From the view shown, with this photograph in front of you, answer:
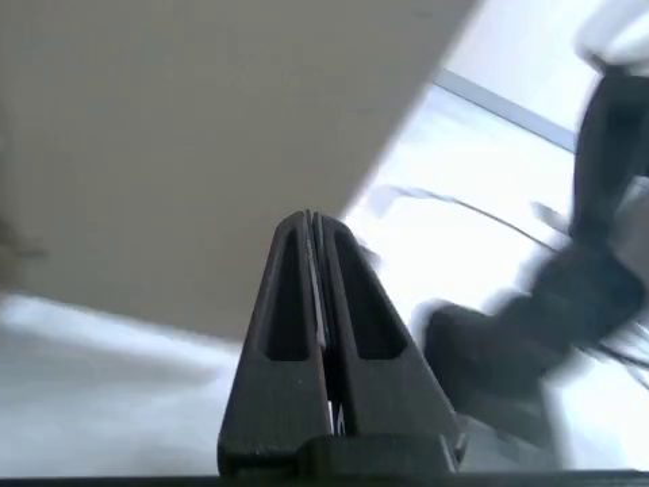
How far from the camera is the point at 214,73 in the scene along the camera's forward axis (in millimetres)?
377

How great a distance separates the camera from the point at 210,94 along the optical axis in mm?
390

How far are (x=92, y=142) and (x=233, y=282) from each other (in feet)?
0.771

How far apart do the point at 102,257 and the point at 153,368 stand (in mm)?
288

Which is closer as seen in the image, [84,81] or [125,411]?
[84,81]

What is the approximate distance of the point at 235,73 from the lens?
1.233ft

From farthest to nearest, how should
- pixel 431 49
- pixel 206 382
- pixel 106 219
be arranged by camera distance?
1. pixel 206 382
2. pixel 106 219
3. pixel 431 49

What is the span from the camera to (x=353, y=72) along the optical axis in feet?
1.222

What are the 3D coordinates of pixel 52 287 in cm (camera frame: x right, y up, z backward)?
(-40.1, -6.5, -60.4)

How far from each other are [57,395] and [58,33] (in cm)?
54.0

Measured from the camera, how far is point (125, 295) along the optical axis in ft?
1.991

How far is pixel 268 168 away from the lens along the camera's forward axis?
1.447ft

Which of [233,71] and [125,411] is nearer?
[233,71]

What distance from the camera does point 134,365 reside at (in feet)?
2.408

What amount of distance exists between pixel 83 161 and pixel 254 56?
231mm

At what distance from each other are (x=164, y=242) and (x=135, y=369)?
334 millimetres

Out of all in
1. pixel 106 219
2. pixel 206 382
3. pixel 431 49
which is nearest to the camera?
pixel 431 49

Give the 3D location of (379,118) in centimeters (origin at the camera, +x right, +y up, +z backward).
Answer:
(4.8, 11.3, -40.3)

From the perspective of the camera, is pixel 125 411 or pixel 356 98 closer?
pixel 356 98

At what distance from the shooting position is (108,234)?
521 mm

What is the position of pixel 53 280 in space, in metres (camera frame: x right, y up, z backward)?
(-0.391, -0.054, -0.592)

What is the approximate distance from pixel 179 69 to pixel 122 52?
53mm

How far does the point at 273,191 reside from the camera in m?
0.460
